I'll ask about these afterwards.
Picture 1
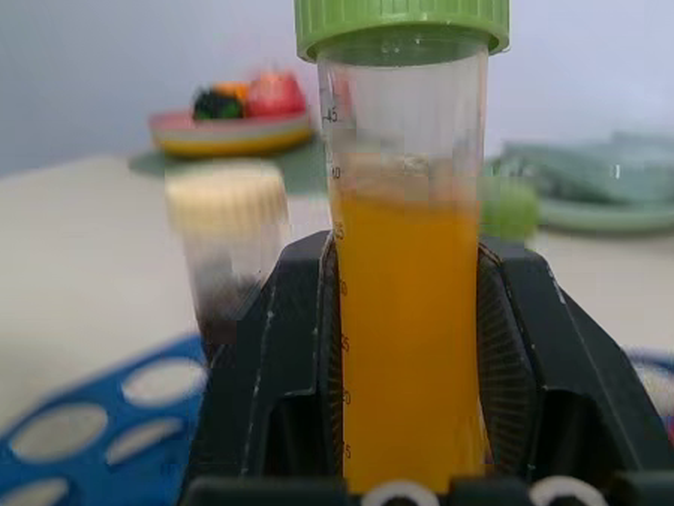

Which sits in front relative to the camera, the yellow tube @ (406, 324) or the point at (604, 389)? point at (604, 389)
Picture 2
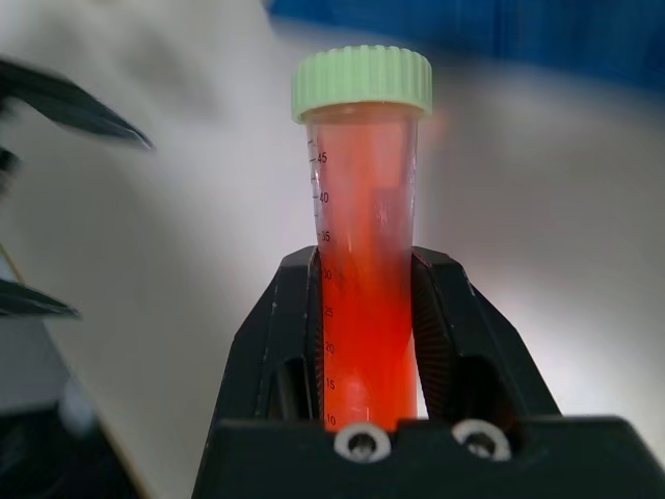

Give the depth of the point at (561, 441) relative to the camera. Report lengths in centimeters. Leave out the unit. 5.3
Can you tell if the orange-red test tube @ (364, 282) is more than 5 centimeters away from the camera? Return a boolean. true
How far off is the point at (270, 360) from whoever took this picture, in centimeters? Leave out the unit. 6.3
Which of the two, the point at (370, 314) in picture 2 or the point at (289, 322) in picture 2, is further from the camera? point at (370, 314) in picture 2
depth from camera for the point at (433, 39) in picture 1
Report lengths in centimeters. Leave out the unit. 7.7
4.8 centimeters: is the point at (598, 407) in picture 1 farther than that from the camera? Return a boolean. true
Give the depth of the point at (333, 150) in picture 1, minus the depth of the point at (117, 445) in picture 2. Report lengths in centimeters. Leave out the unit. -11.1
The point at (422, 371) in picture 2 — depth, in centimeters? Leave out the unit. 8.6
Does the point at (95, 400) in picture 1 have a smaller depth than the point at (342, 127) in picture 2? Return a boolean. false
